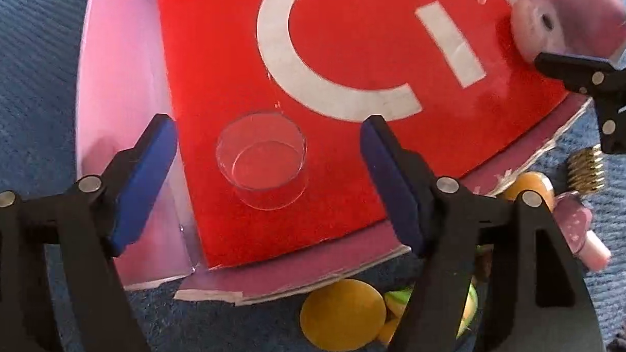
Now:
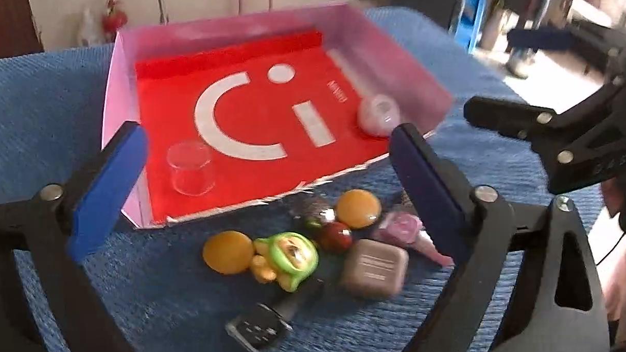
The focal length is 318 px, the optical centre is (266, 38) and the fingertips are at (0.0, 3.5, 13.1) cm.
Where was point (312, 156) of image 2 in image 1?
[461, 108]
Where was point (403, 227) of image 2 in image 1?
[574, 230]
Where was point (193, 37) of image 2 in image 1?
out of view
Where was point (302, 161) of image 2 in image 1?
[448, 119]
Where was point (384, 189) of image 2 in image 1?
[554, 160]
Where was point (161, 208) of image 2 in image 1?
[216, 241]
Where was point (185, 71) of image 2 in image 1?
out of view
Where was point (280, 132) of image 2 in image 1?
[404, 62]
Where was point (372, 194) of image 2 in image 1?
[544, 177]
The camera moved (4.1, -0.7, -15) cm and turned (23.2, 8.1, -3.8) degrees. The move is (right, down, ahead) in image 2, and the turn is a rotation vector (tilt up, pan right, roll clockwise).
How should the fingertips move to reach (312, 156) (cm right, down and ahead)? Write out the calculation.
Match in image 1: (461, 108)
Lens distortion: too large to triangulate
Depth by eye: about 29.2 cm
Right of the camera: about 4.5 cm
Down from the camera: about 11.5 cm
From the fingertips = (right, down, depth) - fingertips = (4.5, 11.5, 29.2) - (0.0, 3.5, 13.1) = (4.5, 8.0, 16.1) cm
Is that point where the fingertips would close? no
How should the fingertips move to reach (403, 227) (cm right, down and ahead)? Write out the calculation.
Match in image 1: (574, 230)
Lens distortion: too large to triangulate
Depth by eye: about 20.6 cm
Right of the camera: about 11.1 cm
Down from the camera: about 15.2 cm
From the fingertips = (right, down, depth) - fingertips = (11.1, 15.2, 20.6) - (0.0, 3.5, 13.1) = (11.1, 11.7, 7.5) cm
Is that point where the fingertips would close? no
